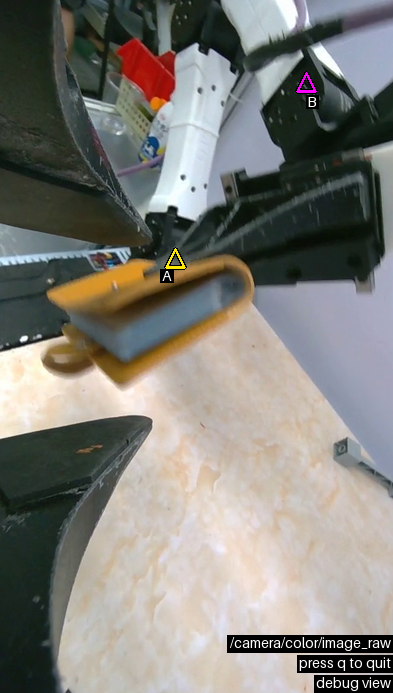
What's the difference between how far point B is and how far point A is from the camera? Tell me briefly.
Something like 2.9 in.
